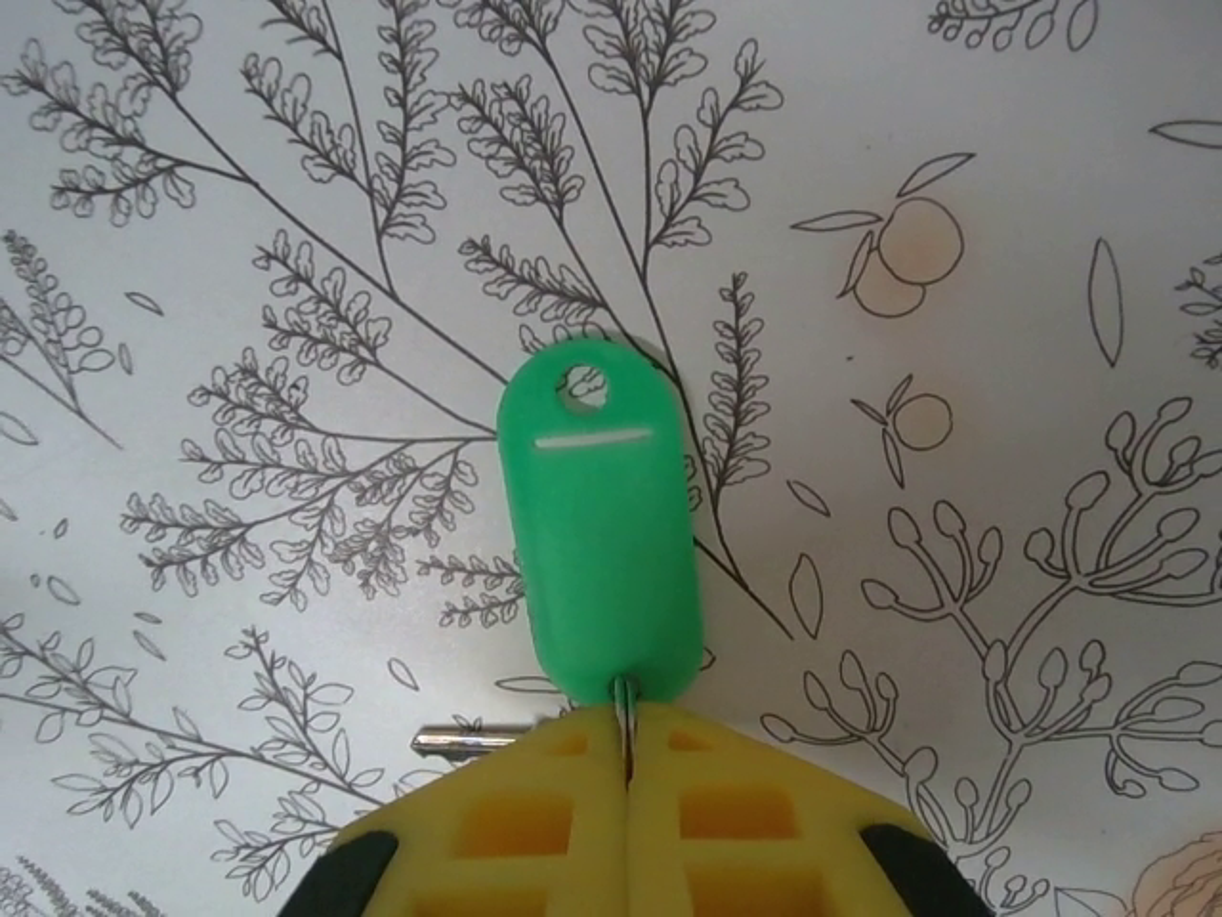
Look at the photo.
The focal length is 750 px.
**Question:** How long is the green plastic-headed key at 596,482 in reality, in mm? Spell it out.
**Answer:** forty-three millimetres

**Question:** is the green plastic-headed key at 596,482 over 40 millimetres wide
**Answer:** no

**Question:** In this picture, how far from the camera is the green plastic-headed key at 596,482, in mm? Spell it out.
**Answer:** eighty-nine millimetres

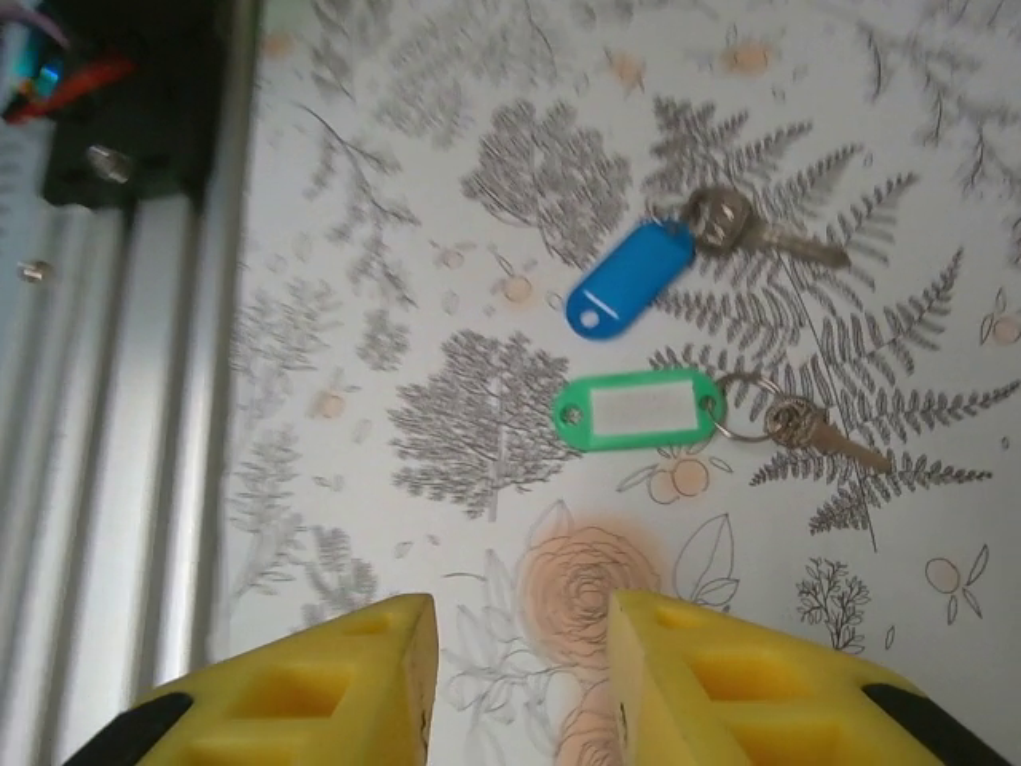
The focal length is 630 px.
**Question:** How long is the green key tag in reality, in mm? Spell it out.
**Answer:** forty-nine millimetres

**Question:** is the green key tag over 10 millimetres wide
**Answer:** yes

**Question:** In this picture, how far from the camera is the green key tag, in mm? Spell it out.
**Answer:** one hundred eighty-two millimetres

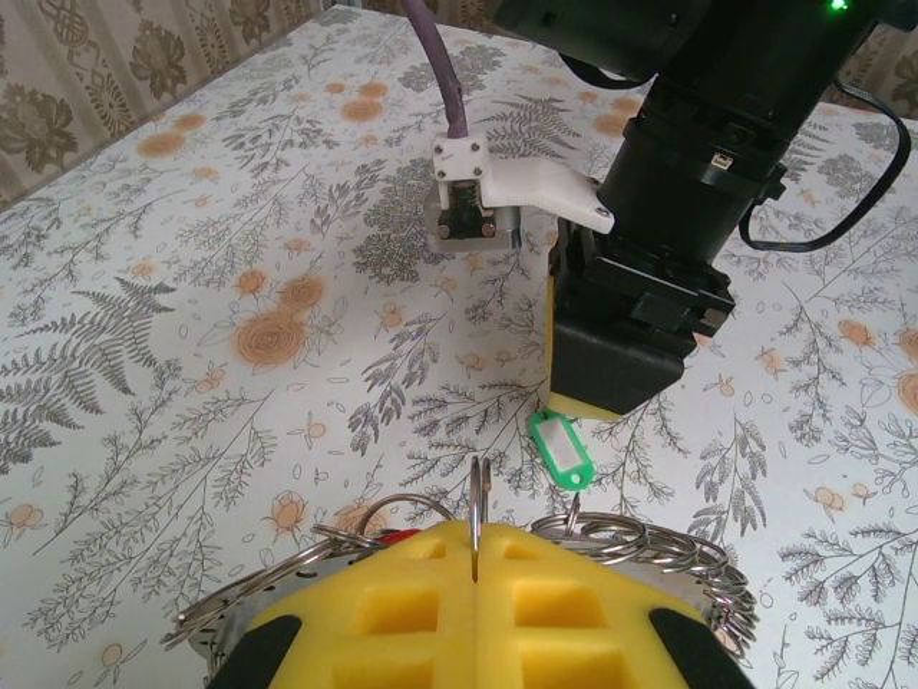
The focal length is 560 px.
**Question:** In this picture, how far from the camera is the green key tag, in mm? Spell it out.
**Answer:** three hundred three millimetres

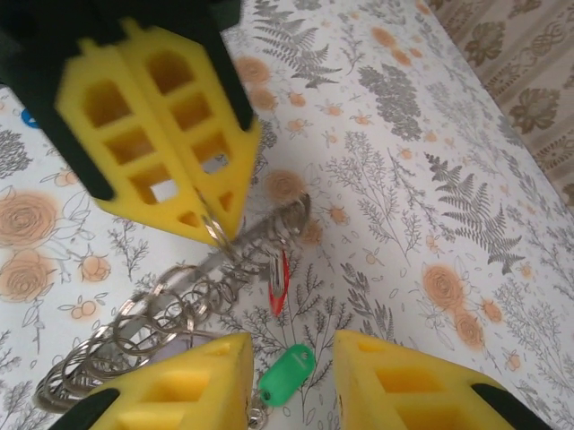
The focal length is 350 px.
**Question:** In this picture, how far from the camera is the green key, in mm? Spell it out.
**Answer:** two hundred thirty millimetres

